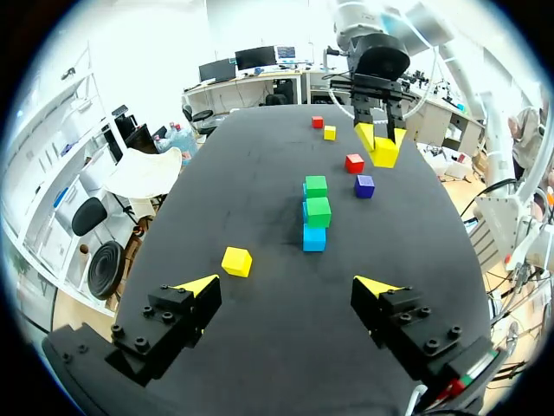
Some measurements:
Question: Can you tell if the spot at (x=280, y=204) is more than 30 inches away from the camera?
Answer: No

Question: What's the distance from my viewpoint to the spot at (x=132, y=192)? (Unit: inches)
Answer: 35.0

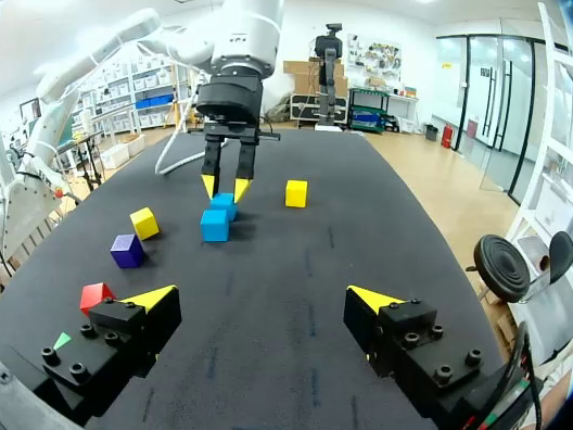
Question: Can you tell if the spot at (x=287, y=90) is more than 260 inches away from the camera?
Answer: No

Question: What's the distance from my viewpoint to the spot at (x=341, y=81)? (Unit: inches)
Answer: 129.7

